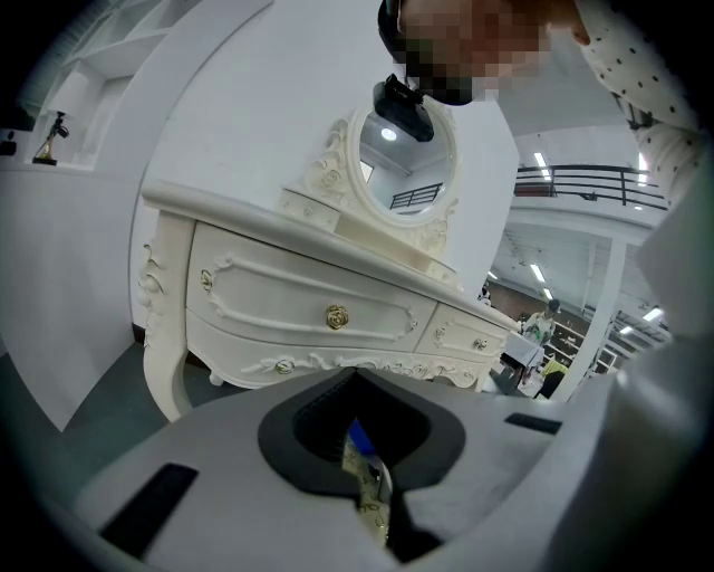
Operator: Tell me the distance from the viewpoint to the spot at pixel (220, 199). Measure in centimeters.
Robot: Approx. 13.2 cm
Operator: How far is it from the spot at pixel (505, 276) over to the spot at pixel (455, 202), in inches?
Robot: Approx. 209.1 in
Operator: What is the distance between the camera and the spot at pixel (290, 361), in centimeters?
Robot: Approx. 21.6 cm
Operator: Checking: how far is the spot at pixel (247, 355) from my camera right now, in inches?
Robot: Approx. 7.6 in
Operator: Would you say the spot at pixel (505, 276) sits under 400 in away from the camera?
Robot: Yes
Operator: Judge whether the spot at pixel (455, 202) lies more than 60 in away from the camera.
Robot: No
